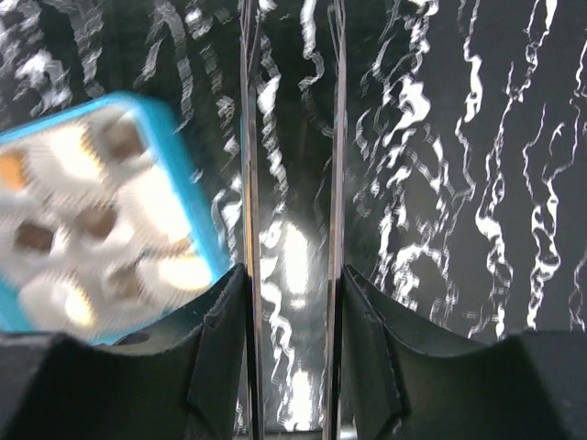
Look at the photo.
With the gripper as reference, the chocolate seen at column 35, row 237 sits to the left.
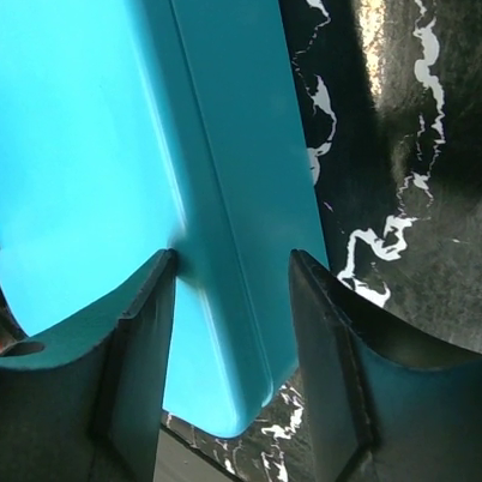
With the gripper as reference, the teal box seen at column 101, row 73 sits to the left.
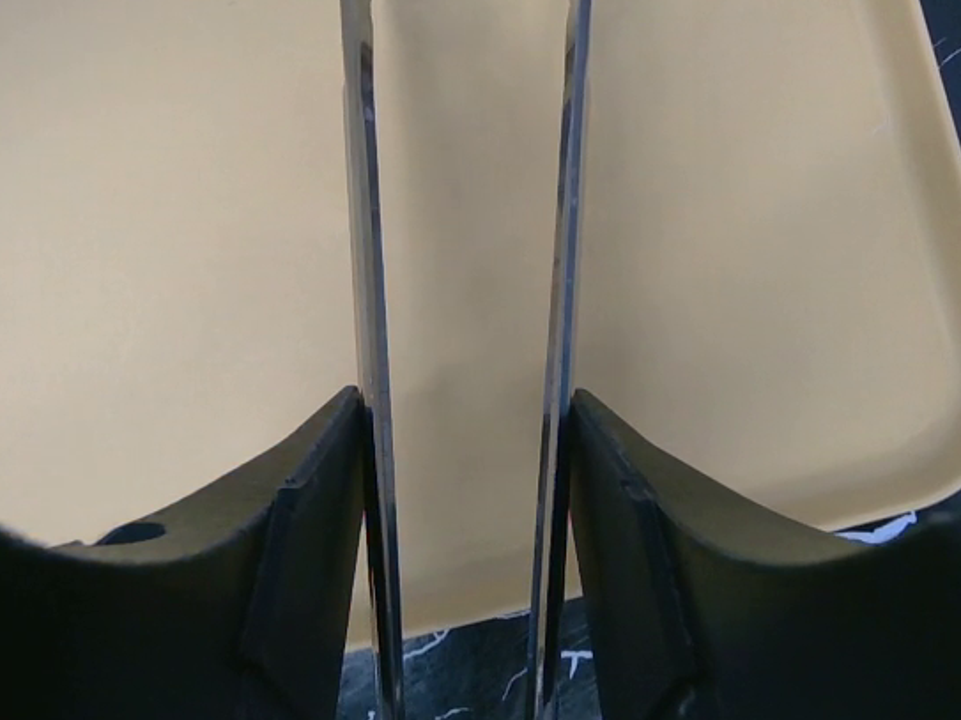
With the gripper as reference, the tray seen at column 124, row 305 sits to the left.
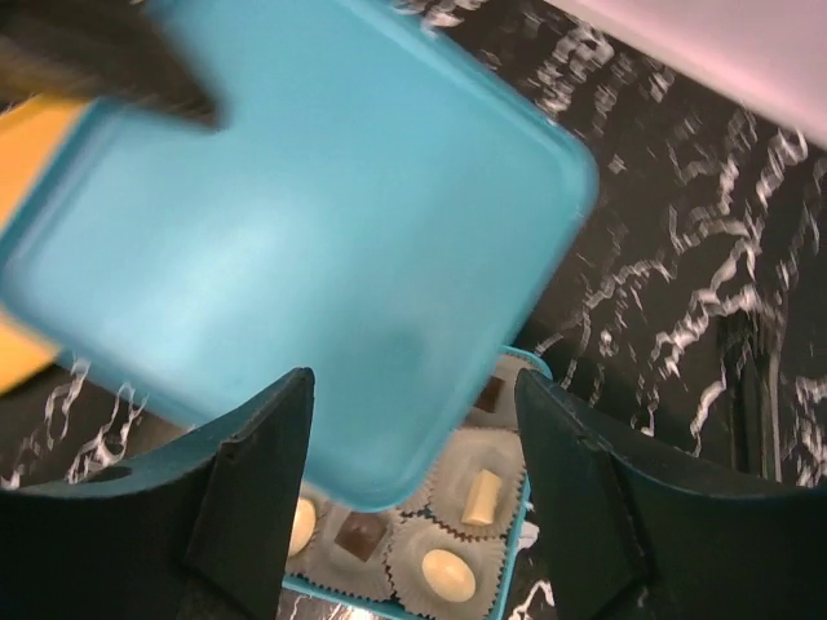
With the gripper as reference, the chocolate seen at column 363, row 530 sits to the left.
